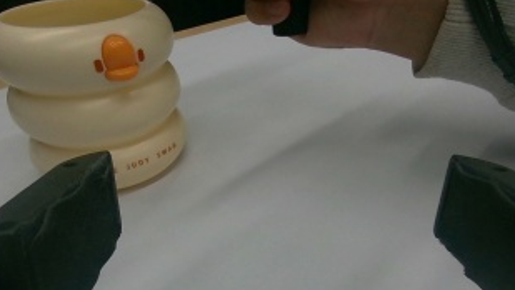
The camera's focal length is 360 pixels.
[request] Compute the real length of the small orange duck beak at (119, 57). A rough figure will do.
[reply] 2 cm
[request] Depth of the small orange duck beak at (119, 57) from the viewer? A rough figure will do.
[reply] 18 cm
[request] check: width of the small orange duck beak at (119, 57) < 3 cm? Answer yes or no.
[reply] Yes
